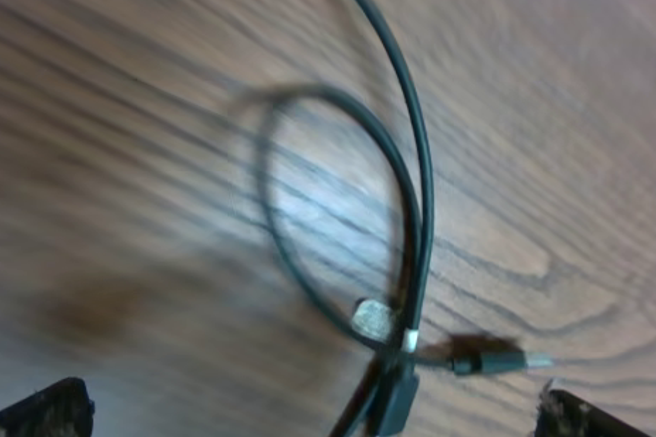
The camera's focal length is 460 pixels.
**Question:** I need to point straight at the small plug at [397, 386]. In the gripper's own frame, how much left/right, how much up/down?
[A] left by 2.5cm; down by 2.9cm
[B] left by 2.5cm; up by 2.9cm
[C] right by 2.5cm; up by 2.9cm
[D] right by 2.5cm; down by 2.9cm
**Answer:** D

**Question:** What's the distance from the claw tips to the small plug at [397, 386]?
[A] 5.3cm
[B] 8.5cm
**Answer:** A

